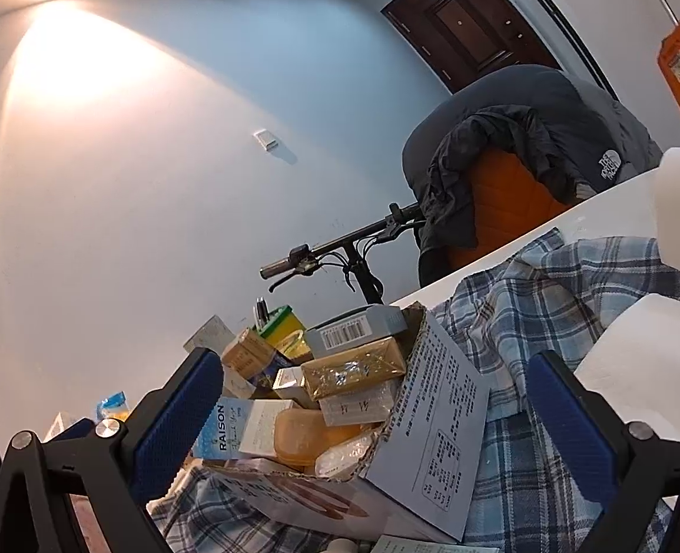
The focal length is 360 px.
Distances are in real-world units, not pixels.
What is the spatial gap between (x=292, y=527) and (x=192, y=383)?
26.4 cm

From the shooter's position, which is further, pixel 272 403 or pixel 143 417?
pixel 272 403

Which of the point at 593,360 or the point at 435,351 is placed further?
the point at 435,351

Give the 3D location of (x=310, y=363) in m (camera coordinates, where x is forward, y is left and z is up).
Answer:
(0.194, 0.016, -0.048)

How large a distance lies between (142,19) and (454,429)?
188.5cm

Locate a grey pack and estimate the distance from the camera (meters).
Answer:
[358, 327], 0.196 meters

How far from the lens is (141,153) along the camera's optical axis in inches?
41.12

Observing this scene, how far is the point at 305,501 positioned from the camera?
199mm

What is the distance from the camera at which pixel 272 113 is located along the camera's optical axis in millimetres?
1530

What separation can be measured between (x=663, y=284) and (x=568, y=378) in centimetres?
15.2

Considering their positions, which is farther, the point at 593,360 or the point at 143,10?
the point at 143,10

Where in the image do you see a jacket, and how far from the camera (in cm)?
(578, 142), 46.3 cm

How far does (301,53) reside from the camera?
74.10 inches

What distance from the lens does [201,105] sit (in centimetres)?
127.7

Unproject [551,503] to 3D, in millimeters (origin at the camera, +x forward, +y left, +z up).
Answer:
(142, -110, -127)

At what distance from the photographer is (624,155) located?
0.46 meters

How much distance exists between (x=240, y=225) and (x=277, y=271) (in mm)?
388

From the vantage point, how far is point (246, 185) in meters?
1.30

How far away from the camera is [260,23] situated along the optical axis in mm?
1735
